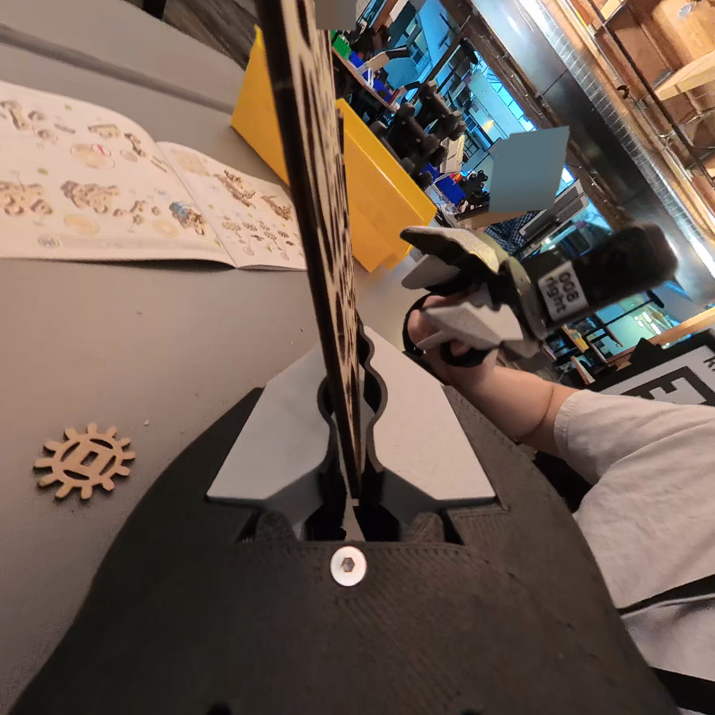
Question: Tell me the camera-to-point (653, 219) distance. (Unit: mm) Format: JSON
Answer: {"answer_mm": 4779}

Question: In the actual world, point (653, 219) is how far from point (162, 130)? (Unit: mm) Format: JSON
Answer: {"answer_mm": 6942}

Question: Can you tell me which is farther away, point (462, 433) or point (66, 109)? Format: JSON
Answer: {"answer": "point (66, 109)"}

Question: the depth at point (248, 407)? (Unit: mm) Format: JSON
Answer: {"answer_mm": 89}

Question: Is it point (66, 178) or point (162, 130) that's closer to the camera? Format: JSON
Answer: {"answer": "point (66, 178)"}

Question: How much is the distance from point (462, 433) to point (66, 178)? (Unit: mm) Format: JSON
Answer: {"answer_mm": 260}

